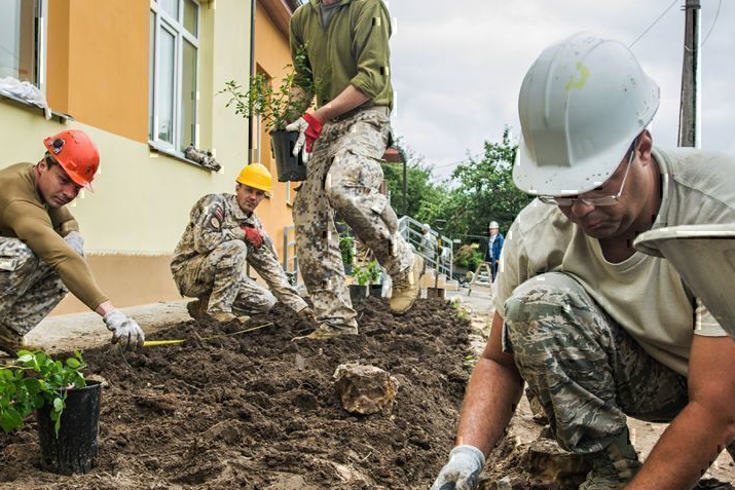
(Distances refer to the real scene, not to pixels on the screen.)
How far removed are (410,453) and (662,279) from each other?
1.13m

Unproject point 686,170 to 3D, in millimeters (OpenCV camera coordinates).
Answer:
(794, -186, 1899)

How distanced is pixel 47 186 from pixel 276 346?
148 cm

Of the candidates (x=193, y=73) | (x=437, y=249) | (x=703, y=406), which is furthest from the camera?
(x=437, y=249)

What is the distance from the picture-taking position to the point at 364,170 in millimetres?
4237

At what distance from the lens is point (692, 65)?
846 cm

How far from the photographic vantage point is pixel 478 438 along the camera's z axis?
1912mm

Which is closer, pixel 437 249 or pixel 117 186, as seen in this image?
pixel 117 186

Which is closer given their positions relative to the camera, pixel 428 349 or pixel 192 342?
pixel 192 342

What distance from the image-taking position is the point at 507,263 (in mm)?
2234

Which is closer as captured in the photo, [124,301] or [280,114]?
[280,114]

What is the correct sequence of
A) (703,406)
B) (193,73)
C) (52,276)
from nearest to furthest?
(703,406) < (52,276) < (193,73)

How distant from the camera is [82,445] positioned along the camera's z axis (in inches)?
83.6

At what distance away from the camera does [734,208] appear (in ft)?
5.81

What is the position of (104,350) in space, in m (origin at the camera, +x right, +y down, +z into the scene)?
(-1.29, 0.52, 3.68)

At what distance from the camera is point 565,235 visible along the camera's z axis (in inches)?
83.4

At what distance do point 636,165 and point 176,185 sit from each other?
5795mm

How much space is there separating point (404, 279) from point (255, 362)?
4.91 ft

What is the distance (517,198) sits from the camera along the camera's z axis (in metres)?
32.2

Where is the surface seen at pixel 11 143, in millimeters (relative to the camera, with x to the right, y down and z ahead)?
(-2049, -585, 4373)

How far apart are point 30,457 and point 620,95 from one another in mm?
1893

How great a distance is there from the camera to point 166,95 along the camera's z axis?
24.4 feet

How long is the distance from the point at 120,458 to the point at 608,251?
153 centimetres
